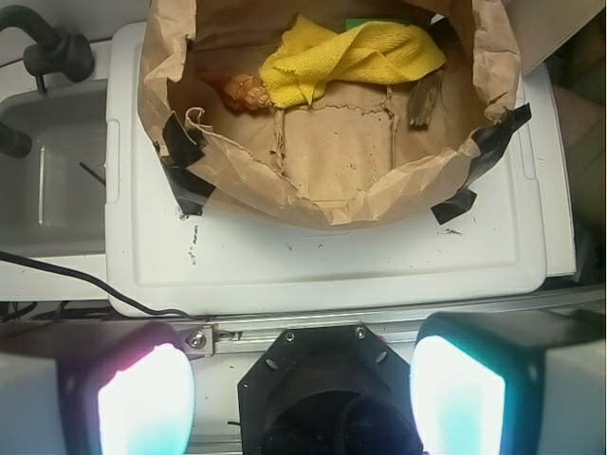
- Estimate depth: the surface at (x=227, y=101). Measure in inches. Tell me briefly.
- Measured from the camera, the surface at (x=227, y=101) is 11.3 in away.
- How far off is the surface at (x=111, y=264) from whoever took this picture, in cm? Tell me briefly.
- The surface at (x=111, y=264) has a depth from the camera of 28.8 cm.
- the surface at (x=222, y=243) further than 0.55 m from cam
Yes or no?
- No
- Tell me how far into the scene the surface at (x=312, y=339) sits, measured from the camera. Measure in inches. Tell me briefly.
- Measured from the camera, the surface at (x=312, y=339) is 10.4 in away.
